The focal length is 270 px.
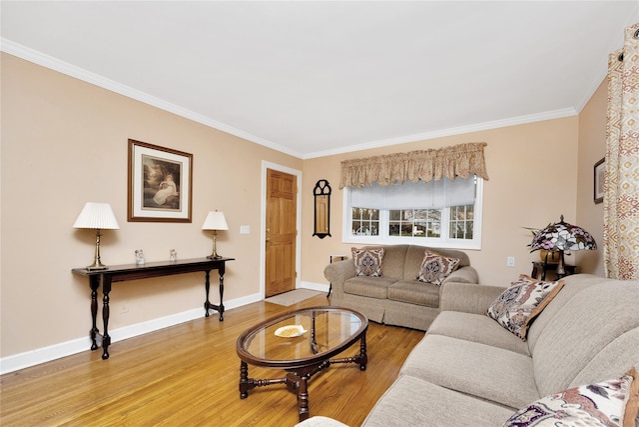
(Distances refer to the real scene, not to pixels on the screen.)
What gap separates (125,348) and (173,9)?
2842 millimetres

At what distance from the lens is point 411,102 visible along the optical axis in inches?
117

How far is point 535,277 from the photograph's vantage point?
2.95m

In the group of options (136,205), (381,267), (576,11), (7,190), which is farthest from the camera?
(381,267)

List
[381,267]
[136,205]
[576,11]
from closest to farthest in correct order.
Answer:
1. [576,11]
2. [136,205]
3. [381,267]

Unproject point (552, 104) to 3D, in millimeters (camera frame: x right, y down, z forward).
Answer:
(2599, -1213, 3008)

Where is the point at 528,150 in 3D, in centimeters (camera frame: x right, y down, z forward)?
(259, -78, 335)

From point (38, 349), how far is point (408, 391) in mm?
2935

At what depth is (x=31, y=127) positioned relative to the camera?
2221 mm

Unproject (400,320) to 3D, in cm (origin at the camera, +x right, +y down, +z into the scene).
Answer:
(95, 124, 314)

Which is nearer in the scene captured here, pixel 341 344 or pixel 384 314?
pixel 341 344

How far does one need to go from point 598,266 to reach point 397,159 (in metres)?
2.52

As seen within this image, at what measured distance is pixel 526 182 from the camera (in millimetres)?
3350

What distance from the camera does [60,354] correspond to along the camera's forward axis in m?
2.34

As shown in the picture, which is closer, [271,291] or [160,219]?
[160,219]

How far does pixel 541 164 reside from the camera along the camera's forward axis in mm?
3281

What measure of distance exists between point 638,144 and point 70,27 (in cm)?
363

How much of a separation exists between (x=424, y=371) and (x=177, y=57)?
2.83m

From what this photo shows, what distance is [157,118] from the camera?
9.97ft

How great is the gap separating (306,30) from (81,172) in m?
2.36

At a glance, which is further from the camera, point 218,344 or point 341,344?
point 218,344

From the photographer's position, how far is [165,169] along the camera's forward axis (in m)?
3.10

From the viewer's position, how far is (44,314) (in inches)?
89.4
